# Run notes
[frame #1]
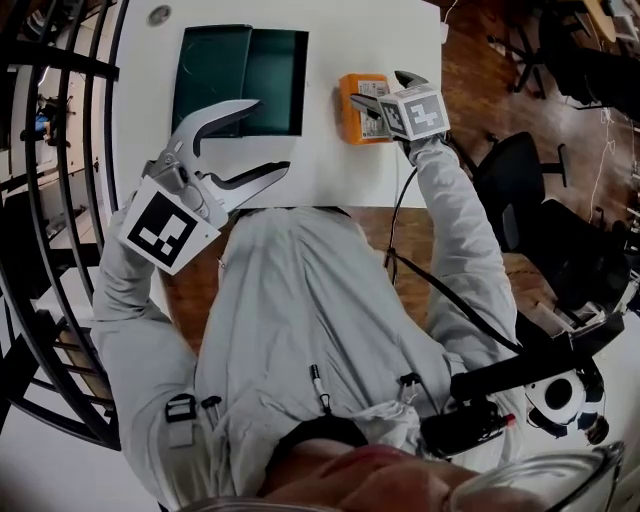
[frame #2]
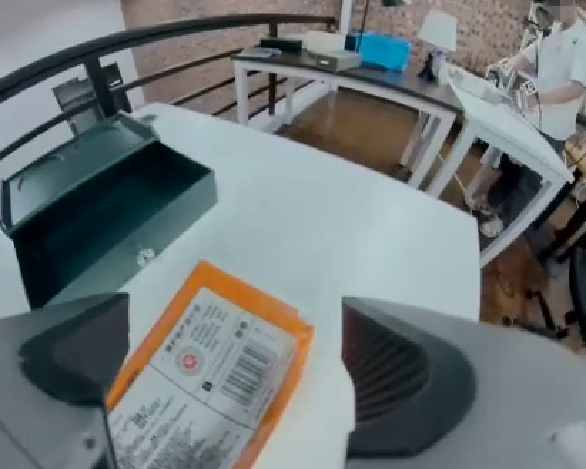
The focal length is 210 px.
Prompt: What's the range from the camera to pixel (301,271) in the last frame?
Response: about 24.7 cm

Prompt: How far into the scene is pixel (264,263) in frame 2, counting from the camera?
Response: about 24.7 cm

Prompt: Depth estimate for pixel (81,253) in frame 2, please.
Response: about 19.3 cm

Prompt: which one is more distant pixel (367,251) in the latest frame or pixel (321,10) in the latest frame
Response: pixel (321,10) in the latest frame

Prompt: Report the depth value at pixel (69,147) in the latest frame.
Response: about 20.3 cm

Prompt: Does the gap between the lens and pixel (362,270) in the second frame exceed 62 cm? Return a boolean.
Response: false

